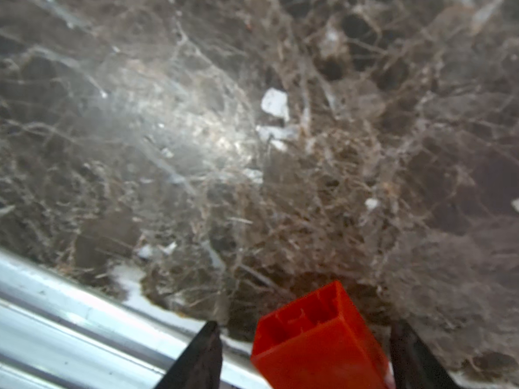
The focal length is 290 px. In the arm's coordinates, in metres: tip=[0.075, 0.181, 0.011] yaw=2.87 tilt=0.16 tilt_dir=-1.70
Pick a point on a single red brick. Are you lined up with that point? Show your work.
Single red brick: at (324, 369)
Going straight down, the gripper lands at: (305, 336)
Gap right in the image ≈ 0.006 m
Gap up in the image ≈ -0.002 m
Image right, in the arm's axes = (cos(yaw), sin(yaw)) = (cos(2.87), sin(2.87)) = (-0.963, 0.268)
Image up, in the arm's axes = (-sin(yaw), cos(yaw)) = (-0.268, -0.963)
Move = gap right · image right + gap up · image up = 0.006 · (-0.963, 0.268) + (-0.002) · (-0.268, -0.963) = (-0.005, 0.004) m
Goal = tip + move = (0.075, 0.181) + (-0.005, 0.004) = (0.070, 0.185) m
Length of the move = √((-0.005)² + 0.004²) = 0.006 m
Lined up (within 0.02 m)? 0.006 < 0.02, so yes
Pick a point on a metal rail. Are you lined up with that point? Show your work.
Metal rail: at (25, 315)
Going straight down, the gripper lands at: (305, 336)
Gap right in the image ≈ -0.101 m
Gap up in the image ≈ -0.002 m
Image right, in the arm's axes = (cos(yaw), sin(yaw)) = (cos(2.87), sin(2.87)) = (-0.963, 0.268)
Image up, in the arm's axes = (-sin(yaw), cos(yaw)) = (-0.268, -0.963)
Move = gap right · image right + gap up · image up = -0.101 · (-0.963, 0.268) + (-0.002) · (-0.268, -0.963) = (0.098, -0.025) m
Goal = tip + move = (0.075, 0.181) + (0.098, -0.025) = (0.173, 0.156) m
Length of the move = √(0.098² + (-0.025)²) = 0.101 m
Lined up (within 0.02 m)? 0.101 ≥ 0.02, so no
